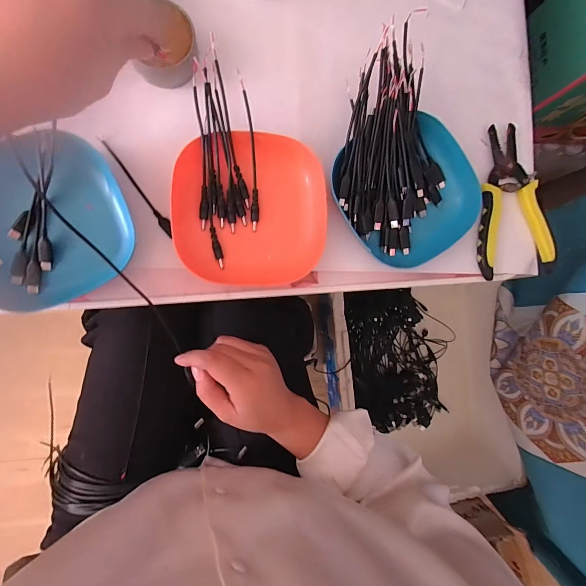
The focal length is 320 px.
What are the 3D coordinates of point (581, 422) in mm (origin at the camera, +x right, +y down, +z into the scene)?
(502, 225, 561)

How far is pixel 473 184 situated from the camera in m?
0.33

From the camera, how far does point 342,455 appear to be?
0.35 metres

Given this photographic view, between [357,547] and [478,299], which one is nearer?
[357,547]

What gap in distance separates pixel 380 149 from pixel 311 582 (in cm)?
35.5

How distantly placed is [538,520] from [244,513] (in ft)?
2.40

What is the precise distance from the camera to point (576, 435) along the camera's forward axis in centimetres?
56.8

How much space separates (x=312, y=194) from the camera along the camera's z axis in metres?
0.31

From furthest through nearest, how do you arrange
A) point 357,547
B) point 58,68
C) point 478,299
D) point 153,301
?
point 478,299
point 153,301
point 357,547
point 58,68

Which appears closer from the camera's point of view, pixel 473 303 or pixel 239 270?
pixel 239 270

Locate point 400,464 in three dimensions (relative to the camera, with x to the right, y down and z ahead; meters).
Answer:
(0.126, 0.201, 0.377)

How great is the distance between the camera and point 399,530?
26.8 centimetres

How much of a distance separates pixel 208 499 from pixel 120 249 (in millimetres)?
233

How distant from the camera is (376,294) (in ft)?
2.33

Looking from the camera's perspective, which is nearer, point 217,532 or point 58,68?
point 58,68

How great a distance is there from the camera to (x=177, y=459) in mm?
389

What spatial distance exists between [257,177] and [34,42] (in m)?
0.18

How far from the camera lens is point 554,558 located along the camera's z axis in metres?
0.60

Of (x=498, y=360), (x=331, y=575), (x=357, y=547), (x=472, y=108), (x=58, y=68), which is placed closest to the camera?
(x=58, y=68)

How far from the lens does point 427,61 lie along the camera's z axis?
1.168ft

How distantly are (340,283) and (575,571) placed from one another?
0.73 meters

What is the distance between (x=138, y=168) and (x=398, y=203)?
0.26 m

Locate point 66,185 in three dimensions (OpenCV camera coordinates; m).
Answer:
(-0.205, -0.098, 0.293)
